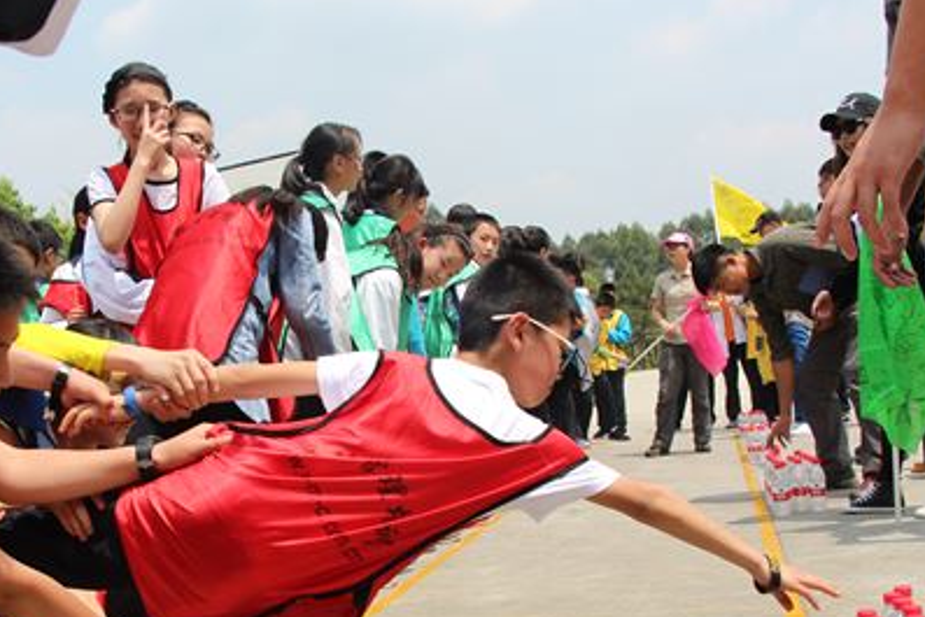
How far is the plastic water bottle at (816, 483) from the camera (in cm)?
765.8
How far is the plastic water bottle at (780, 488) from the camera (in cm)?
757.4
